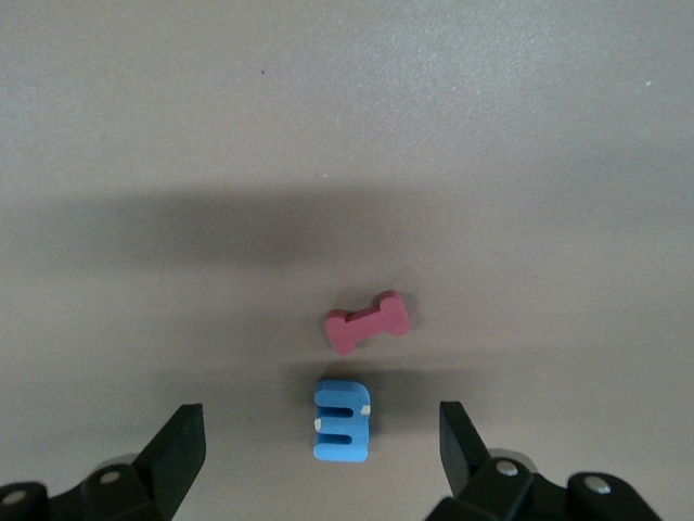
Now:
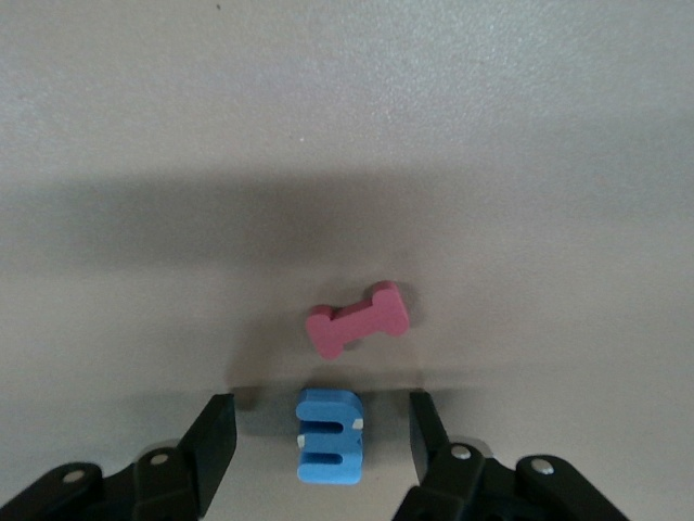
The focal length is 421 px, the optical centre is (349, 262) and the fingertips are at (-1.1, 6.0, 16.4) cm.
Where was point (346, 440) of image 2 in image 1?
[356, 423]
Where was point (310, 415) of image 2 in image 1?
[326, 401]
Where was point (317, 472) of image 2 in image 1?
[330, 451]
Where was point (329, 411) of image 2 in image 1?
[341, 399]
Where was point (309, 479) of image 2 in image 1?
[324, 457]
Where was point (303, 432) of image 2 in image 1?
[319, 416]
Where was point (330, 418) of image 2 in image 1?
[342, 404]
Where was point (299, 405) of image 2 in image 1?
[317, 393]
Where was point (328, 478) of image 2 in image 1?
[339, 456]
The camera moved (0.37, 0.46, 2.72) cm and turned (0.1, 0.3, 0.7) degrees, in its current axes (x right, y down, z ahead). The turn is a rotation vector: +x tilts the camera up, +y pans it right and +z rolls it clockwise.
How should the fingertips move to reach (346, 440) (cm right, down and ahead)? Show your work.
Match in image 1: (356, 423)
Lens distortion: small
Without the rotation = (356, 423) rotated by (-0.1, -0.3, -0.7) degrees = (356, 424)
Parallax in y = 424 − 440 = -16 px
Pixels from centre = 424 − 262 = 162 px
Depth = (focal length × move down − pixels from centre × move ahead) / parallax = (421 × 0.46 − 162 × 2.72) / (-16) = (193.66 − 440.64) / (-16) = -246.98 / (-16) = 15.4 cm
Right of the camera = (x − centre x) × depth / focal length = (346 − 349) × 15.4 / 421 = -0.1 cm
Down from the camera = (y − centre y) × depth / focal length = (440 − 262) × 15.4 / 421 = 6.5 cm
Offset = (right, down, depth) − fingertips = (-0.1, 6.5, 15.4) − (-1.1, 6.0, 16.4) = (1.0, 0.5, -1.0) cm
Would the fingertips close on that exact spot? yes
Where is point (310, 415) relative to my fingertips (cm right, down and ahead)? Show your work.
Match in image 1: (326, 401)
Lens distortion: small
Without the rotation = (326, 401) rotated by (-0.1, -0.3, -0.7) degrees = (325, 402)
Parallax in x = 325 − 310 = 15 px
Pixels from centre = 325 − 349 = -24 px
Depth = (focal length × move right − pixels from centre × move ahead) / parallax = (421 × 0.37 − (-24) × 2.72) / 15 = (155.77 − (-65.28)) / 15 = 221.05 / 15 = 14.7 cm
Right of the camera = (x − centre x) × depth / focal length = (310 − 349) × 14.7 / 421 = -1.4 cm
Down from the camera = (y − centre y) × depth / focal length = (415 − 262) × 14.7 / 421 = 5.3 cm
Offset = (right, down, depth) − fingertips = (-1.4, 5.3, 14.7) − (-1.1, 6.0, 16.4) = (-0.3, -0.7, -1.7) cm
Would the fingertips close on that exact spot? yes
